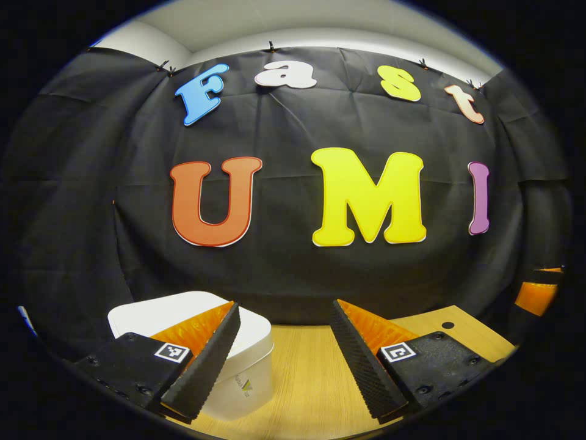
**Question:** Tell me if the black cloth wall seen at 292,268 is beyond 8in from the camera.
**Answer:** Yep.

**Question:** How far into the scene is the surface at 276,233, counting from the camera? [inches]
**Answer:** That's 19.9in.

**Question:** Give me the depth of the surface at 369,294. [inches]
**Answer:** 19.6in.

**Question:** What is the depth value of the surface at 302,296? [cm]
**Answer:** 50.3cm.

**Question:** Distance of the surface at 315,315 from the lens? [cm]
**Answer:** 51.7cm or so.

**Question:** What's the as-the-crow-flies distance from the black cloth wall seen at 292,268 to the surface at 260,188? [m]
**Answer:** It comes to 0.257m.

